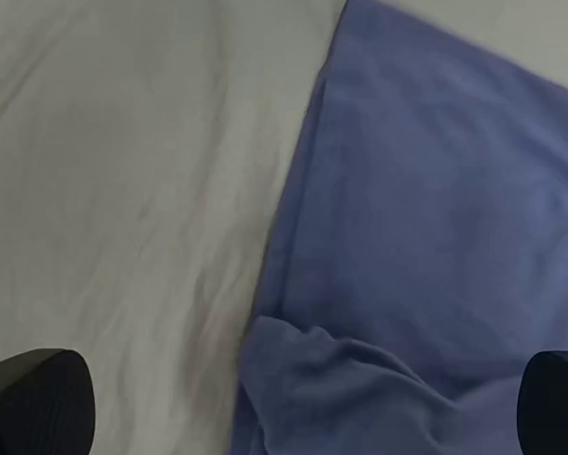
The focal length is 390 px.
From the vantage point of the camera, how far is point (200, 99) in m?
0.188

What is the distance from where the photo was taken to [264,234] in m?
0.172

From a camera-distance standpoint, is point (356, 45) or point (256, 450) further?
point (356, 45)

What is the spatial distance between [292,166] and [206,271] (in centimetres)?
6.6

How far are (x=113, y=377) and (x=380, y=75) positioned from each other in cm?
21.7

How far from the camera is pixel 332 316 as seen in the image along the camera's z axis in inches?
6.50

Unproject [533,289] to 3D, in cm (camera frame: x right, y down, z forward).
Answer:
(14.4, 4.1, 19.6)

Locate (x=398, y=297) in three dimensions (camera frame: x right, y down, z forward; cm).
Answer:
(5.3, 3.4, 17.6)

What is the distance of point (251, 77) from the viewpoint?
0.658 ft

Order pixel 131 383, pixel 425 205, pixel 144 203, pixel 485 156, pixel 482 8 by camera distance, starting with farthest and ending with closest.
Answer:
pixel 482 8 > pixel 485 156 > pixel 425 205 > pixel 144 203 > pixel 131 383

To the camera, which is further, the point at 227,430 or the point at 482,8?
the point at 482,8

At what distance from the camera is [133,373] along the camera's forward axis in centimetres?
14.0

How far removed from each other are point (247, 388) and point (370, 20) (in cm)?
24.3

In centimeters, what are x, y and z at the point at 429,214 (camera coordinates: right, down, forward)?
(7.7, -0.5, 19.6)

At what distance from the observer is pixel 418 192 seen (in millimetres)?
199

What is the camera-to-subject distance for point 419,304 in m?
0.177

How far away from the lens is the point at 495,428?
6.27 inches

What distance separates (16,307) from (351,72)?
0.704 ft

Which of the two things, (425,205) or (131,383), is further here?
(425,205)

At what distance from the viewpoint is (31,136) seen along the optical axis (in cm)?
16.0

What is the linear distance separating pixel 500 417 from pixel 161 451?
0.155 m

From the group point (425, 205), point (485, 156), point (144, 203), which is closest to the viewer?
point (144, 203)

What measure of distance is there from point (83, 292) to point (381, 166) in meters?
0.155
